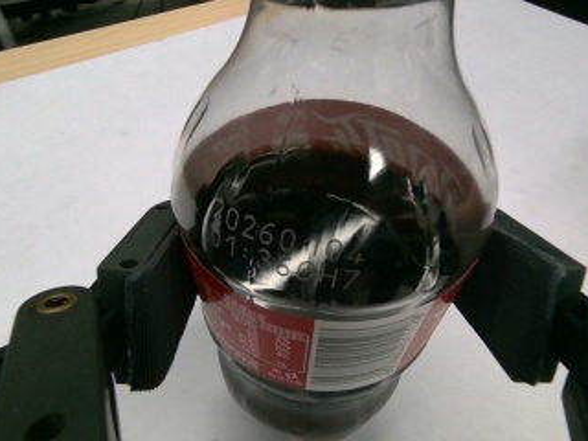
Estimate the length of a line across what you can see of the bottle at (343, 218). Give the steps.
Physical span ≈ 6.3 cm
Edge pixels: (177, 218), (491, 218)
Span in pixels = 491 - 177 = 314 px
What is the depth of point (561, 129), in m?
0.297
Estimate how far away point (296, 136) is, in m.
0.070
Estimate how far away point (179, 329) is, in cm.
9.1
